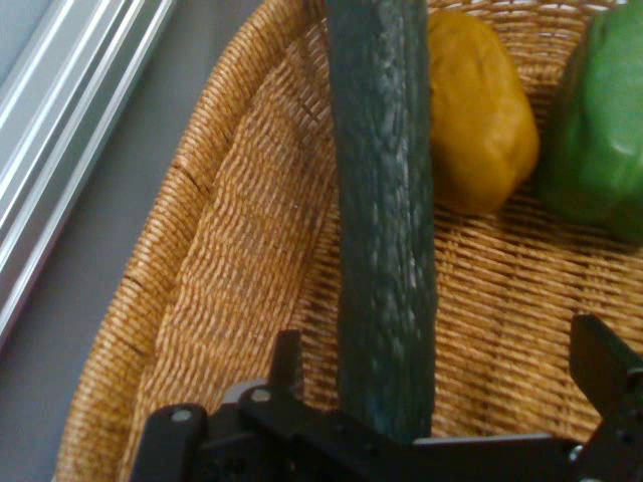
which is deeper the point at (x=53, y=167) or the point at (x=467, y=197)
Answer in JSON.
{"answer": "point at (x=53, y=167)"}
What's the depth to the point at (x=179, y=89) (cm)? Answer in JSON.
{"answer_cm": 38.5}
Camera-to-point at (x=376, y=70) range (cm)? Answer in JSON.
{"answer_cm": 20.6}
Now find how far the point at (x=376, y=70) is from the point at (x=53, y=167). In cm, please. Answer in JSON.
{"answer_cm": 19.6}
